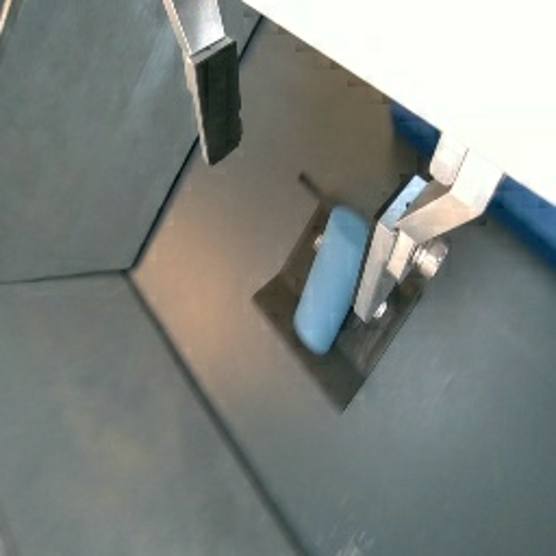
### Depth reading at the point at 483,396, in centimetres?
~28.7 cm

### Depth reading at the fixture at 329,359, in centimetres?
~32.3 cm

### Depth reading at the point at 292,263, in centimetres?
~35.8 cm

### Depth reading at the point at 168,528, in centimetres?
~33.4 cm

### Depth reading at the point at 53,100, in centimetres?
~37.9 cm

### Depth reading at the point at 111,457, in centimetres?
~35.7 cm

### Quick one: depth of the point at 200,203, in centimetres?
~41.8 cm

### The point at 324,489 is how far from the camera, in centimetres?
~34.0 cm

